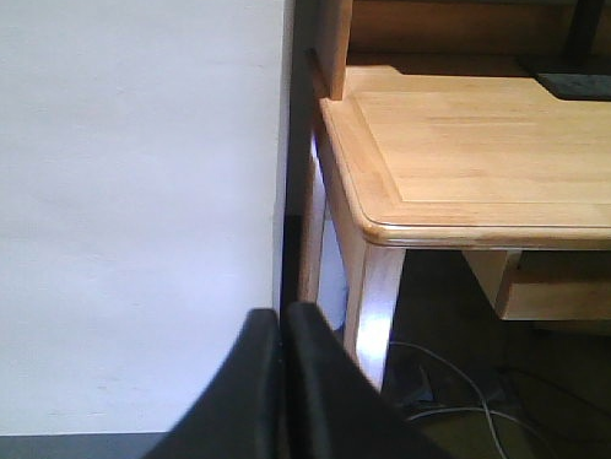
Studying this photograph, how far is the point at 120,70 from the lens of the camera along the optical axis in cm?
72.2

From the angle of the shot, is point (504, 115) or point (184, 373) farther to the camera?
point (184, 373)

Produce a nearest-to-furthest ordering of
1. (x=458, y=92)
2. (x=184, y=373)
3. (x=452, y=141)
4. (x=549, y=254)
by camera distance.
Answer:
(x=549, y=254) → (x=452, y=141) → (x=458, y=92) → (x=184, y=373)

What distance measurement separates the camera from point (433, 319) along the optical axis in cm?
155.9

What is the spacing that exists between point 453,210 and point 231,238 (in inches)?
15.47

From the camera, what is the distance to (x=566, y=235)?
0.548m

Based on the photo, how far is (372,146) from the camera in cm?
66.5

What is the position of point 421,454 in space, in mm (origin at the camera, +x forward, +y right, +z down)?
(72, 13, 26)

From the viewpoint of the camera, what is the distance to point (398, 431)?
7.8cm

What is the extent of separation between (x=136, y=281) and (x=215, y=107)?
0.302 m

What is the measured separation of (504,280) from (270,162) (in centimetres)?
34.6

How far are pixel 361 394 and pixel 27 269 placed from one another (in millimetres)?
881

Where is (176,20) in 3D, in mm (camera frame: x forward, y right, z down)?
(695, -151, -245)

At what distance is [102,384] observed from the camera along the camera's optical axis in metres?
1.004

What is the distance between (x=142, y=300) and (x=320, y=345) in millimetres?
856

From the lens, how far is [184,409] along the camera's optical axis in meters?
1.052

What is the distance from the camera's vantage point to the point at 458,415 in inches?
51.89

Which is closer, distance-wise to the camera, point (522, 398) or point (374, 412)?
point (374, 412)

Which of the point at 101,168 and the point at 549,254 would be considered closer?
the point at 549,254

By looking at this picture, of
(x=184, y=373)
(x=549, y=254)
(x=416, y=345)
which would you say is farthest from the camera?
(x=416, y=345)

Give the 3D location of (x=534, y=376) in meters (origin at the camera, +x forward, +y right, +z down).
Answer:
(1.427, 0.515, 0.330)

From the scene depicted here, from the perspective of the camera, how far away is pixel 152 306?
0.924m

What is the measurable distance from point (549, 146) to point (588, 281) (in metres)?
0.172
